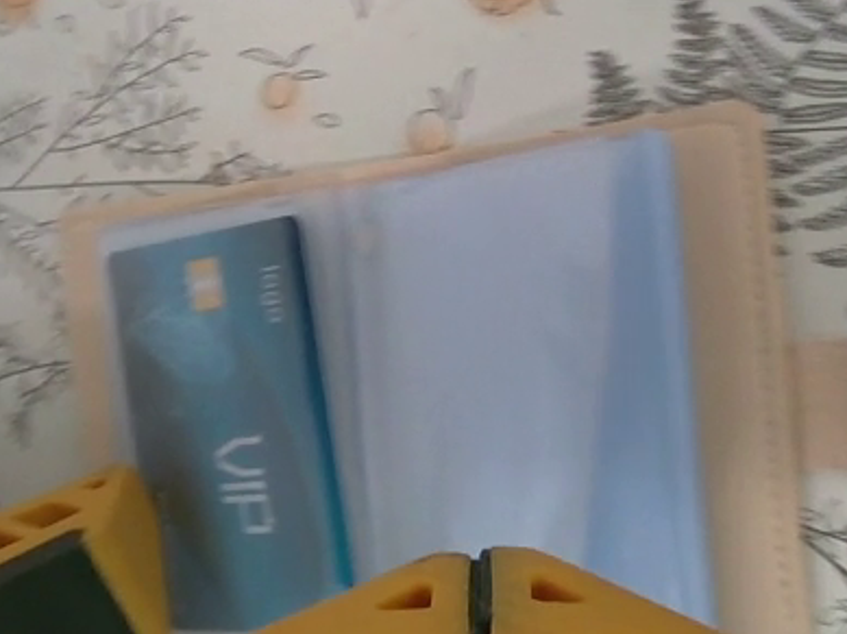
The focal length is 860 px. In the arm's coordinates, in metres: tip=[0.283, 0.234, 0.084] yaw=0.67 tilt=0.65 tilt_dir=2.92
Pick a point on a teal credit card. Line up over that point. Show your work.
Teal credit card: at (225, 417)
Spot straight below the gripper: (644, 481)
Error right in the picture ≈ -0.086 m
Error up in the picture ≈ 0.008 m
Picture right, in the arm's axes = (cos(yaw), sin(yaw)) = (cos(0.67), sin(0.67)) = (0.784, 0.621)
Picture up, in the arm's axes = (-sin(yaw), cos(yaw)) = (-0.621, 0.784)
Move = error right · picture right + error up · picture up = -0.086 · (0.784, 0.621) + 0.008 · (-0.621, 0.784) = (-0.072, -0.047) m
Target = tip + move = (0.283, 0.234) + (-0.072, -0.047) = (0.211, 0.187) m
Length of the move = √((-0.072)² + (-0.047)²) = 0.086 m
Lined up before the move (within 0.02 m)? 0.086 ≥ 0.02, so no
